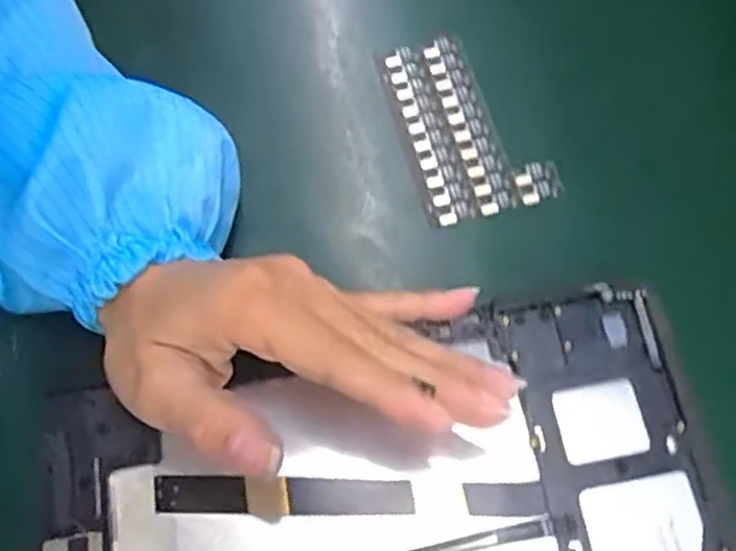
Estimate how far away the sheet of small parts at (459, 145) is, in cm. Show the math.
Endpoints: (437, 38), (498, 215)
Actual span ≈ 9.0 cm
Span in pixels = sqrt((498 - 437)^2 + (215 - 38)^2) = 187 px
Focal length ≈ 760 px
Depth = focal length * actual span / span in pixels = 760 * 9.0 / 187 = 36.6 cm
